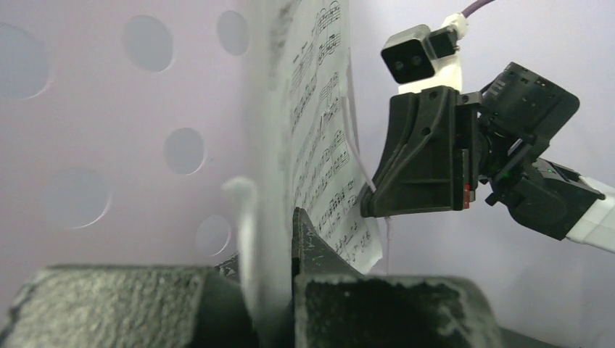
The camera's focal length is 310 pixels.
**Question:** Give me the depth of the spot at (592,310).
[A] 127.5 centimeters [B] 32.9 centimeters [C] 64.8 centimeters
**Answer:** C

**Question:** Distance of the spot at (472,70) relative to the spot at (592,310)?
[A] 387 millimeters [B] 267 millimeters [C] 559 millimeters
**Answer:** C

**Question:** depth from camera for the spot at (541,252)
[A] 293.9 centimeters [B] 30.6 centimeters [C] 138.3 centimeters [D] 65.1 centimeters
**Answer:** D

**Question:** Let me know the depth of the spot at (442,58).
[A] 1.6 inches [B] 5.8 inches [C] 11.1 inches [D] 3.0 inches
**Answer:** C

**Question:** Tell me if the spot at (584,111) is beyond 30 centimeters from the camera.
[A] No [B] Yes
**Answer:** B

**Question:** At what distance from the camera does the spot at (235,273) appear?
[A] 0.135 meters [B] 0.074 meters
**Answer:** B

